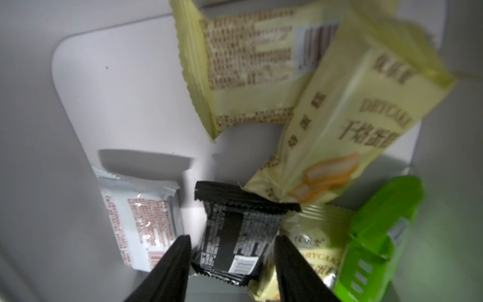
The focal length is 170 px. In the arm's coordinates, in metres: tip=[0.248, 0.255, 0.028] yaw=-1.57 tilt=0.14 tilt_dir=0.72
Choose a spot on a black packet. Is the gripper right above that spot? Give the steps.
Black packet: pixel (240, 222)
Going straight down, the gripper lands at: (235, 244)
Offset right in the image: about 0.003 m
Offset up in the image: about 0.017 m
Image right, in the arm's axes = (cos(yaw), sin(yaw)) = (cos(-1.57), sin(-1.57)) = (0.001, -1.000)
Image up, in the arm's axes = (-sin(yaw), cos(yaw)) = (1.000, 0.001)
Move = offset right * image right + offset up * image up = 0.003 * (0.001, -1.000) + 0.017 * (1.000, 0.001) = (0.017, -0.003) m
Goal = tip + move = (0.248, 0.255) + (0.017, -0.003) = (0.265, 0.252) m
Length of the move = sqrt(0.017^2 + (-0.003)^2) = 0.017 m
Lined up (within 0.02 m)? 0.017 < 0.02, so yes
